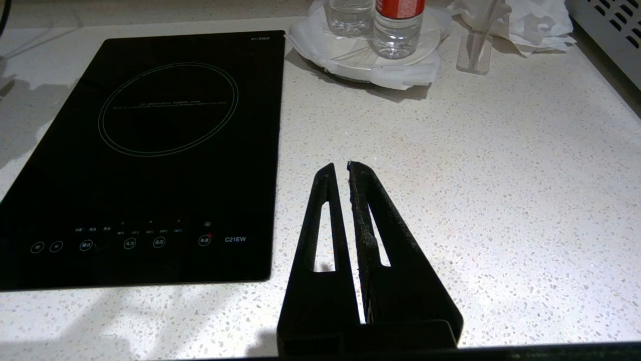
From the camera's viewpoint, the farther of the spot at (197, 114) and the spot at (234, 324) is the spot at (197, 114).
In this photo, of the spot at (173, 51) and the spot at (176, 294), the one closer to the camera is the spot at (176, 294).
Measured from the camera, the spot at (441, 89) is 18.1 in away.
